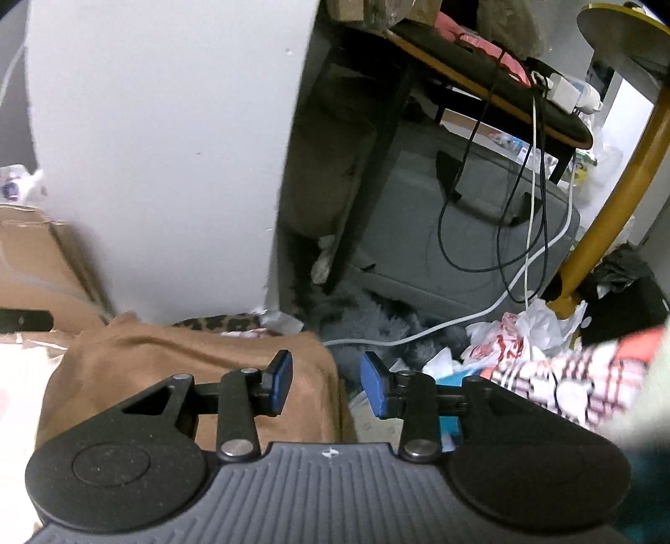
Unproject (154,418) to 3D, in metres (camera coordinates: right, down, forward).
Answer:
(-0.043, 0.032, 0.060)

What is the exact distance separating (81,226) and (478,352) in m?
0.495

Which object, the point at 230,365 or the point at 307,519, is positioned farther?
the point at 230,365

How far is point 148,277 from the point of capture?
271mm

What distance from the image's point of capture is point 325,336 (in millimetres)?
478

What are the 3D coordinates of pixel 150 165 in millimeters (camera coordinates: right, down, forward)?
(-140, -91, 197)

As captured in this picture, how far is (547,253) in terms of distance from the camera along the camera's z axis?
380 millimetres

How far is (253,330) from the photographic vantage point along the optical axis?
328 millimetres

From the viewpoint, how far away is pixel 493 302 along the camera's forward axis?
0.457 meters

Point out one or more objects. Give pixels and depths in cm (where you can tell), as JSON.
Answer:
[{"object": "dark shelf", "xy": [482, 80], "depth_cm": 26.3}, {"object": "yellow post", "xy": [603, 222]}, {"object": "grey suitcase", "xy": [473, 234], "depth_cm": 40.8}, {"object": "plaid cloth", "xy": [557, 381]}]

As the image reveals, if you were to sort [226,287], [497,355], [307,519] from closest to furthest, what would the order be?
[307,519], [226,287], [497,355]

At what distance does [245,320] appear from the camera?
0.331 meters

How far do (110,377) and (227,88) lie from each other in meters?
0.248

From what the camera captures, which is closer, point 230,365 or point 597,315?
point 230,365

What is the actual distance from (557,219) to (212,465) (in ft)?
1.609

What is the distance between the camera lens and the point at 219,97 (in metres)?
0.174

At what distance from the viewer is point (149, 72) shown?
14.7cm

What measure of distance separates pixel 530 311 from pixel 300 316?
35.2 cm
